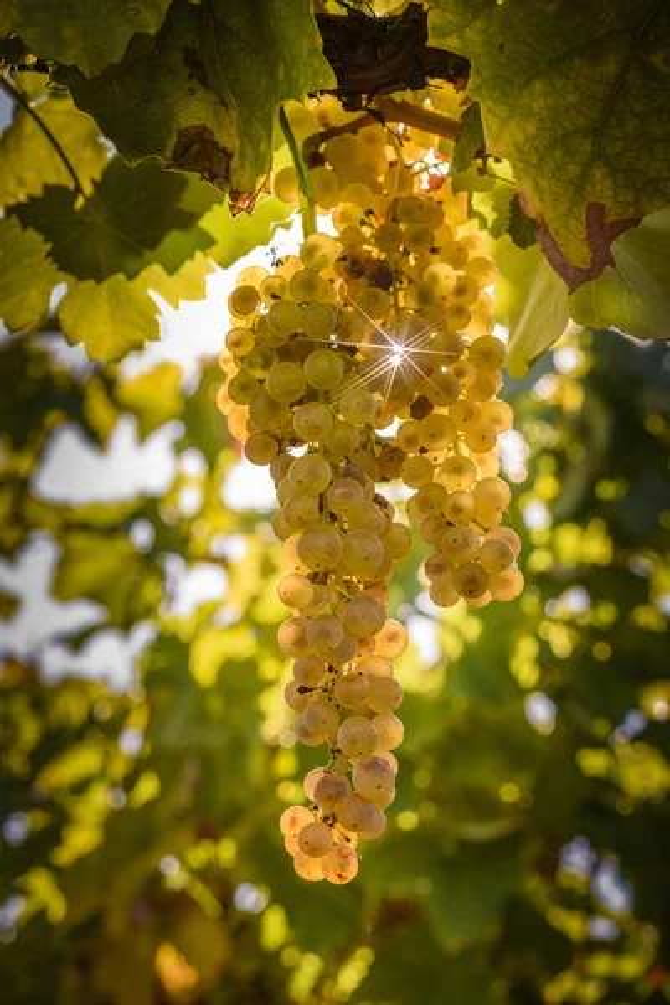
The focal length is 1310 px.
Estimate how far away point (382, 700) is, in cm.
40.1
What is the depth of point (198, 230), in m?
0.527
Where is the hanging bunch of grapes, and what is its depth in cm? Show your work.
Location: (352, 432)
Opposite edges: (345, 881), (386, 131)
Apparent size = √((386 − 345)² + (881 − 131)²) = 751 px
Actual size ≈ 25.0 cm
Depth = focal length × actual size ÷ apparent size = 1310 × 25.0 ÷ 751 = 43.6 cm
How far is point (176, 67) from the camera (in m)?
0.411
